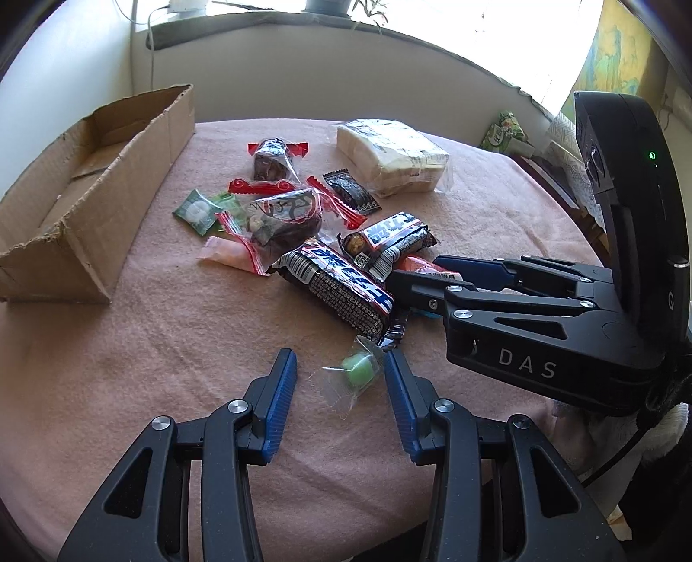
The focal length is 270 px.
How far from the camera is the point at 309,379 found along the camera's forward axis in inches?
4.65

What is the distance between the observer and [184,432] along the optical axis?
2.59 inches

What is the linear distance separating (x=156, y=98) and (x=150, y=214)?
7.15 inches

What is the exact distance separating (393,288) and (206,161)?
0.21 metres

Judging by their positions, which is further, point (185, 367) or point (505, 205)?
point (505, 205)

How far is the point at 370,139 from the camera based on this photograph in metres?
0.21

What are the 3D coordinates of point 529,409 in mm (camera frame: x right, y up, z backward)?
(117, -76, -123)

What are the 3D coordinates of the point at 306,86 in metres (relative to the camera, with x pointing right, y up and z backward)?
(-0.090, 0.520, -0.543)

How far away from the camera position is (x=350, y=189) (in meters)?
0.20

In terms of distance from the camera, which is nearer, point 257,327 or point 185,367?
point 185,367

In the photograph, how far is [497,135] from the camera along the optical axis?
0.73m

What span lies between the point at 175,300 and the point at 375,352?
0.358ft

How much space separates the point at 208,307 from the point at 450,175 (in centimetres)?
28.7

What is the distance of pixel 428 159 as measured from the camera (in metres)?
0.21

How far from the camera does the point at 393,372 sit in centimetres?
10.1

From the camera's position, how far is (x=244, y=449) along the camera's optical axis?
0.06 metres

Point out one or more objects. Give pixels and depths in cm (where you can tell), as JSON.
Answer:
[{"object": "cardboard box", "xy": [87, 207]}, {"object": "green candy", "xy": [358, 369], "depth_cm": 11.7}, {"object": "table", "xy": [172, 346], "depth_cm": 11.1}]

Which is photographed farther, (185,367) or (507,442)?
(185,367)
